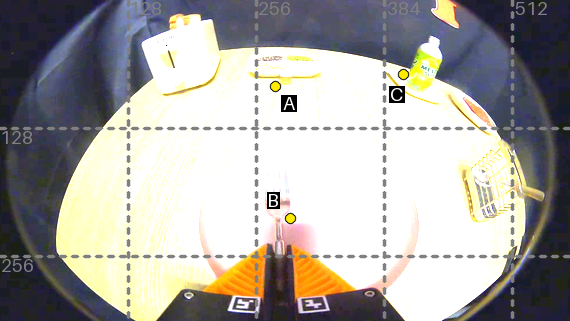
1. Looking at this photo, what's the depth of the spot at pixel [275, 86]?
33.6 cm
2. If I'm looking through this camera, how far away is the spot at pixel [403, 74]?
41.3 cm
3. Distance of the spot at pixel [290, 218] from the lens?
17.3 cm
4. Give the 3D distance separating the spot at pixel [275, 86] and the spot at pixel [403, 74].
40.0 cm
